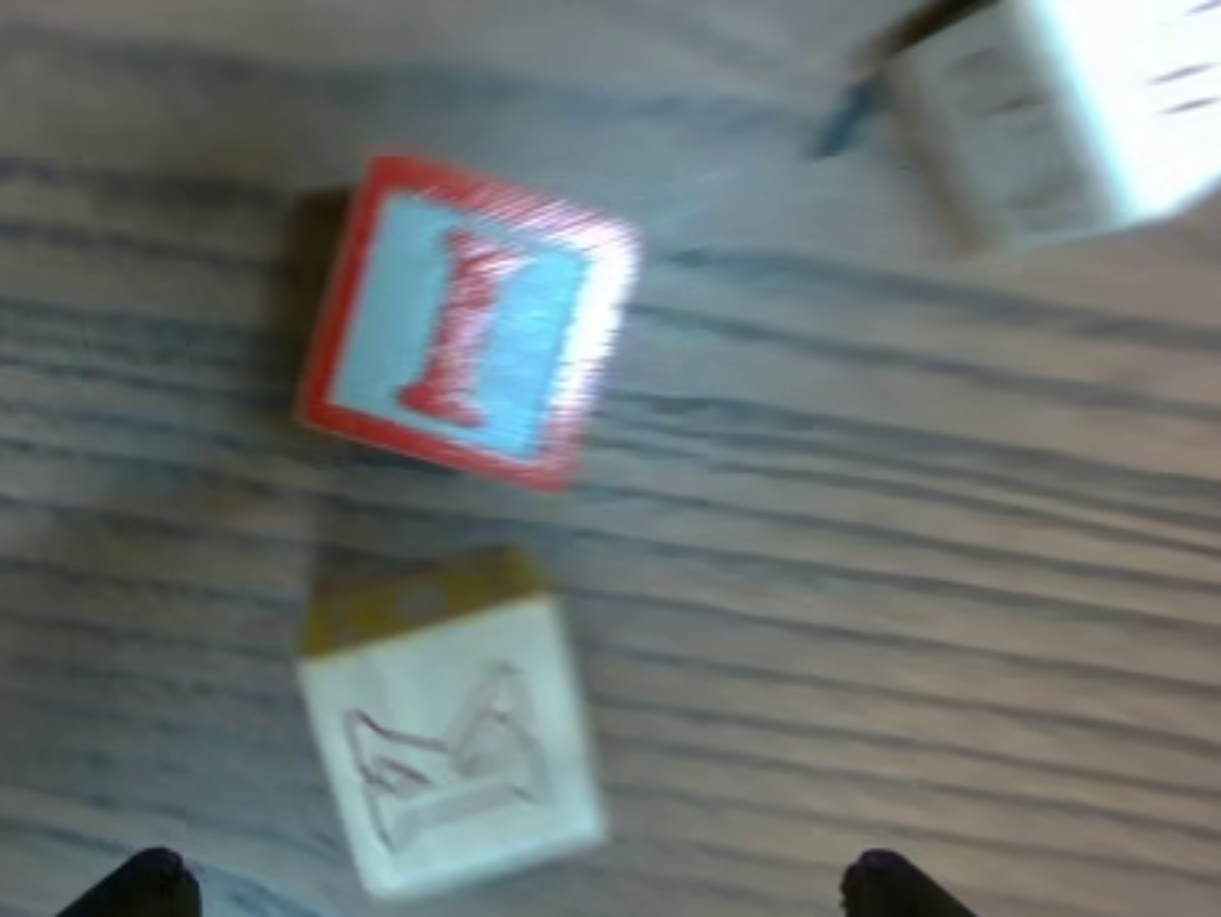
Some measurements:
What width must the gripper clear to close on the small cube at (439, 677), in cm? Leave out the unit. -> 2.9
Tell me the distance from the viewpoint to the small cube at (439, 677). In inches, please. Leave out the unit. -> 4.6
